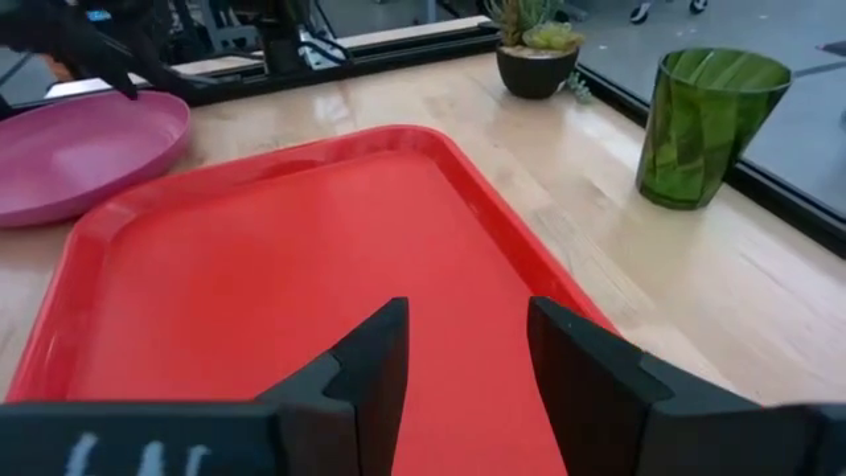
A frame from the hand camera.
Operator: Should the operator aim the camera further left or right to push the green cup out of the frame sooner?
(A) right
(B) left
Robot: B
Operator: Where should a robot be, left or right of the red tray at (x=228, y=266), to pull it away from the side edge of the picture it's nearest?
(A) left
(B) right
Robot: B
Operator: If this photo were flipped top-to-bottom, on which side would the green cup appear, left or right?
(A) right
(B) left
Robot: A
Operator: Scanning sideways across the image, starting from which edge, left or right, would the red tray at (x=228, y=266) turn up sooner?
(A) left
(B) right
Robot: A
